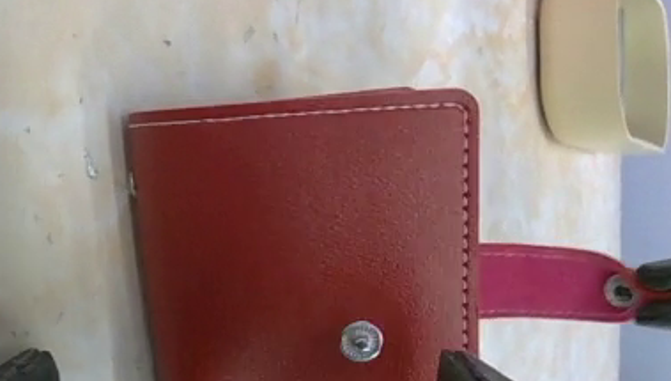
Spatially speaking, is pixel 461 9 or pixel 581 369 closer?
pixel 461 9

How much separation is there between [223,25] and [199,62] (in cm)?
1.6

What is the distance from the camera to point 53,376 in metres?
0.140

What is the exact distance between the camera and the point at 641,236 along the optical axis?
2.385 ft

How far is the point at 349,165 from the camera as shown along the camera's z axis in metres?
0.165

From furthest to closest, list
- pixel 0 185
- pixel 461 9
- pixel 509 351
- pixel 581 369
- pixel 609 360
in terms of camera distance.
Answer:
pixel 609 360 → pixel 581 369 → pixel 509 351 → pixel 461 9 → pixel 0 185

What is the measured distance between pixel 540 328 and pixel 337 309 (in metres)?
0.321

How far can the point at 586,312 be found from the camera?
191 millimetres

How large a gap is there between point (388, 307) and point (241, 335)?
3.2 cm

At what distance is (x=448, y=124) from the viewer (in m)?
0.166

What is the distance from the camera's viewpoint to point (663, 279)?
184mm

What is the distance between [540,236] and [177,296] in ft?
1.095

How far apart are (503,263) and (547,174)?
298 mm

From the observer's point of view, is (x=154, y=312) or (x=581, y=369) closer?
(x=154, y=312)

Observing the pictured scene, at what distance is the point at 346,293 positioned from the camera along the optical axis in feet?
0.538

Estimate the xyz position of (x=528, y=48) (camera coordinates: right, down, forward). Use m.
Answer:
(0.104, -0.077, 0.448)

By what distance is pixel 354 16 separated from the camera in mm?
269

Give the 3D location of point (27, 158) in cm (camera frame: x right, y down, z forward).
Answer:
(-6.1, -0.6, 14.6)

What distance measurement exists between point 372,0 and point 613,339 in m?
0.455

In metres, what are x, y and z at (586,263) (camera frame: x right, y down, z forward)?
(0.060, 0.018, 0.191)

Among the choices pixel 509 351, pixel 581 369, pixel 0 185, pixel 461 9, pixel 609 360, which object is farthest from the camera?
pixel 609 360

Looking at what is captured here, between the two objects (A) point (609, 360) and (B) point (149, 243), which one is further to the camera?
(A) point (609, 360)

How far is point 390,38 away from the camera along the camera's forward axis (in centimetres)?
29.3
